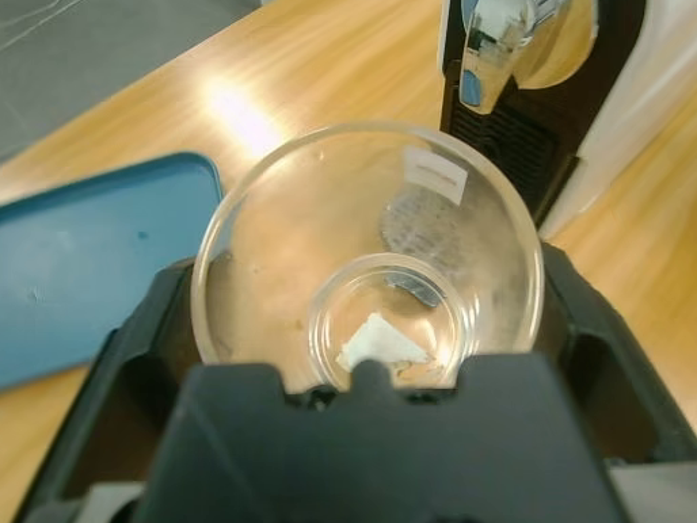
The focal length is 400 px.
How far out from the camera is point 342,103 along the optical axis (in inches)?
15.79

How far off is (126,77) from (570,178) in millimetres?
1863

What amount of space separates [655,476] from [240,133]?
1.325 feet

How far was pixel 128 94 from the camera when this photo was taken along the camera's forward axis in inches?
17.16

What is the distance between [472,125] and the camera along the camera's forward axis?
0.250 meters

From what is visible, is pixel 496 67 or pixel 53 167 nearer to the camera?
pixel 496 67

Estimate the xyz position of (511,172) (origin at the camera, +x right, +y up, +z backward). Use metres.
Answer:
(0.102, 0.055, -0.252)

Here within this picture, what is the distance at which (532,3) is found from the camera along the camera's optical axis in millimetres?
155

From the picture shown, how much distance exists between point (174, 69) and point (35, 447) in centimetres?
37.8

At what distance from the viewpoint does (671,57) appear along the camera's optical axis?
18.1 centimetres

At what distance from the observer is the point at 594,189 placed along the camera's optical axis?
0.293 meters

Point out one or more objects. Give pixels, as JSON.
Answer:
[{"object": "glass", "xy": [372, 247]}]

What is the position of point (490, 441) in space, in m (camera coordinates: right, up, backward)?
(0.017, -0.021, -0.046)

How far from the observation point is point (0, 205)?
0.362 meters

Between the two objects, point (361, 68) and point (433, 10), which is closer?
point (361, 68)

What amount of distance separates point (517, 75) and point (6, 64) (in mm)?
2348

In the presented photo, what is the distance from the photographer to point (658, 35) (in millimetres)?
149

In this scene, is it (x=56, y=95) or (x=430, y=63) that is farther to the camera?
(x=56, y=95)
